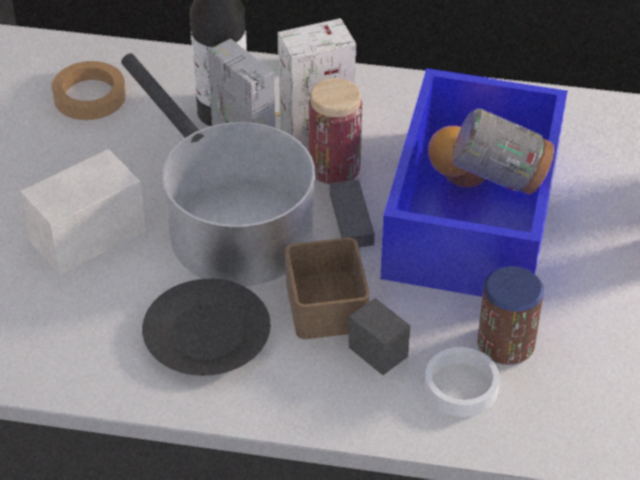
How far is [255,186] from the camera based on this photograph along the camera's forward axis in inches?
83.46

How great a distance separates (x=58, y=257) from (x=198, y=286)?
7.43 inches

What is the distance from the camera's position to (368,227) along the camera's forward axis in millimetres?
2038

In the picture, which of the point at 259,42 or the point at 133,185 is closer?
the point at 133,185

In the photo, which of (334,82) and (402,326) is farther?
(334,82)

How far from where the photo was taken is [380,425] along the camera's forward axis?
183.5 cm

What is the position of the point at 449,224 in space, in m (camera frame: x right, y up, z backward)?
(0.164, 0.020, -1.906)

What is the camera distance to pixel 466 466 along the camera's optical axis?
179.3cm

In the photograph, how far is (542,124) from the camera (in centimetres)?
212.6

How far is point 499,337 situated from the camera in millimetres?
1864

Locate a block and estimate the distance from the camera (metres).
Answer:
(352, 212), 2.058 metres

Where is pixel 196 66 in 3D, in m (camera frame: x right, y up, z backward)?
(-0.176, 0.247, -2.150)

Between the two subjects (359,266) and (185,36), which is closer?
(359,266)

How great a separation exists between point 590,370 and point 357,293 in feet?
1.04

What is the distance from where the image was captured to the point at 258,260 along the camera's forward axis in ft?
6.43

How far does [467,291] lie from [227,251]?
0.32 meters

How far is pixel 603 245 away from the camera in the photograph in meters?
2.05

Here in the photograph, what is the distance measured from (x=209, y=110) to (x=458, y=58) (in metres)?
0.63
